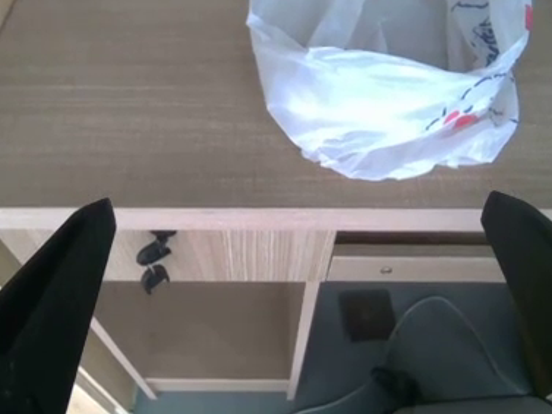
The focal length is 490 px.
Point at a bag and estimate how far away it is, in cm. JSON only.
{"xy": [398, 69], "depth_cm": 30.8}
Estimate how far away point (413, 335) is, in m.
1.014
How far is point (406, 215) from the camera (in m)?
0.357
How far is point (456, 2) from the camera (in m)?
0.444
